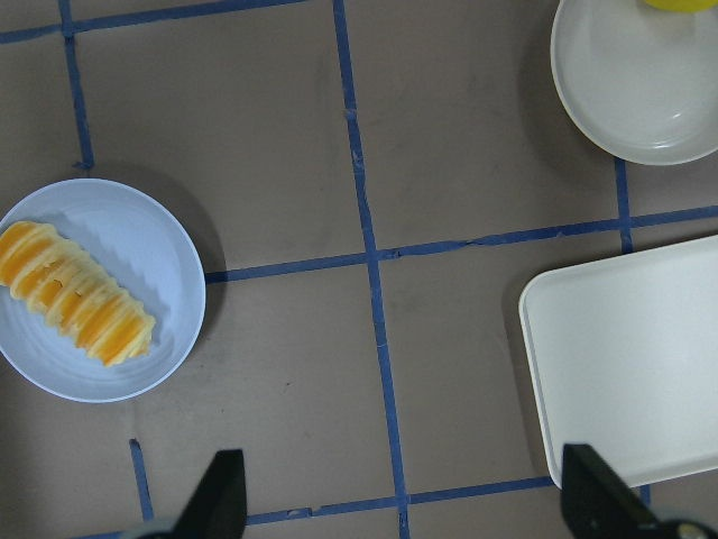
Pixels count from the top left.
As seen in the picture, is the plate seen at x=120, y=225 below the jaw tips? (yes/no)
No

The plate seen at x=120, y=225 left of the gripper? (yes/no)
Yes

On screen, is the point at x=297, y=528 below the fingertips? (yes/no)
Yes

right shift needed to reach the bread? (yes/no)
No

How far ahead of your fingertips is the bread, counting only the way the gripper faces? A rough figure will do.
285 mm

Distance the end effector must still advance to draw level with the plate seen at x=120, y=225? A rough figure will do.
327 mm

